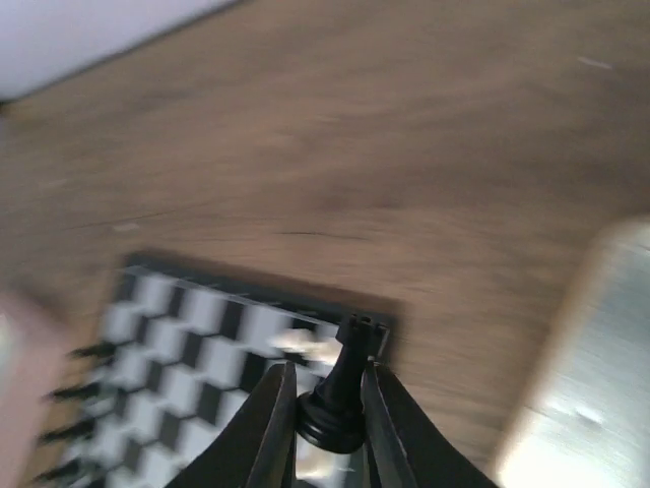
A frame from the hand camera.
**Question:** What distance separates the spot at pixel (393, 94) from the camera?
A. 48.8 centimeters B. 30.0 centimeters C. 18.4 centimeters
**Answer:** B. 30.0 centimeters

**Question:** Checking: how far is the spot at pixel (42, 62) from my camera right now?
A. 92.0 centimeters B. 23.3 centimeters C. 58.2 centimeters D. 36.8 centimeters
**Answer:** C. 58.2 centimeters

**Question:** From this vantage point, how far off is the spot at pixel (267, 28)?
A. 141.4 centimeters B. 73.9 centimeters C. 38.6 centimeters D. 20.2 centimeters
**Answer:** C. 38.6 centimeters

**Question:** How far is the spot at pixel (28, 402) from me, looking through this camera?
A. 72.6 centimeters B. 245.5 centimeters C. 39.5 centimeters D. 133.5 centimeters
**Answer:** C. 39.5 centimeters

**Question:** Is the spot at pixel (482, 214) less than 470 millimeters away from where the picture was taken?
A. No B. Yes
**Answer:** B. Yes

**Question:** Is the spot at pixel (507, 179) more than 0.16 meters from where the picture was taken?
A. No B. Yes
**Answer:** B. Yes

